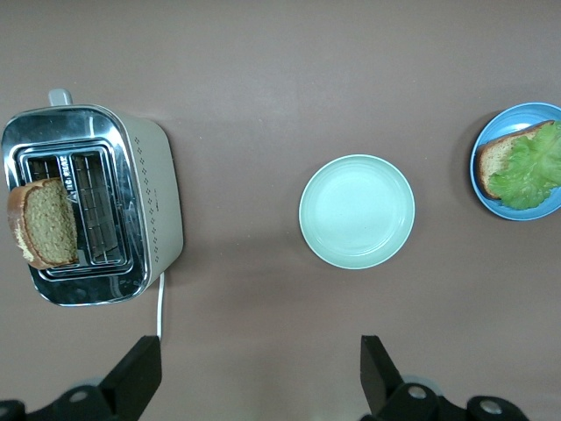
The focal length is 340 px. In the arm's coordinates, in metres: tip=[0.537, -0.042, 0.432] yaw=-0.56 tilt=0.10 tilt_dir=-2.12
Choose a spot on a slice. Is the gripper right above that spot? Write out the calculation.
Slice: pixel (41, 221)
Going straight down, the gripper lands at: (277, 201)
Error right in the picture: about -0.269 m
Error up in the picture: about 0.015 m (as if seen from straight overhead; perspective puts the point's pixel below the landing spot)
Picture right, in the arm's axes = (cos(yaw), sin(yaw)) = (cos(-0.56), sin(-0.56)) = (0.847, -0.531)
Picture up, in the arm's axes = (-sin(yaw), cos(yaw)) = (0.531, 0.847)
Move = error right * picture right + error up * picture up = -0.269 * (0.847, -0.531) + 0.015 * (0.531, 0.847) = (-0.220, 0.156) m
New position = tip + move = (0.537, -0.042) + (-0.220, 0.156) = (0.317, 0.114) m
Distance to move = sqrt((-0.220)^2 + 0.156^2) = 0.270 m
Lined up (within 0.02 m)? 0.270 >= 0.02, so no
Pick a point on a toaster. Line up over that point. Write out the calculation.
Toaster: pixel (110, 157)
Going straight down, the gripper lands at: (277, 201)
Error right in the picture: about -0.194 m
Error up in the picture: about 0.086 m
Picture right, in the arm's axes = (cos(yaw), sin(yaw)) = (cos(-0.56), sin(-0.56)) = (0.847, -0.531)
Picture up, in the arm's axes = (-sin(yaw), cos(yaw)) = (0.531, 0.847)
Move = error right * picture right + error up * picture up = -0.194 * (0.847, -0.531) + 0.086 * (0.531, 0.847) = (-0.119, 0.176) m
New position = tip + move = (0.537, -0.042) + (-0.119, 0.176) = (0.418, 0.134) m
Distance to move = sqrt((-0.119)^2 + 0.176^2) = 0.212 m
Already lined up (within 0.02 m)? 0.212 >= 0.02, so no
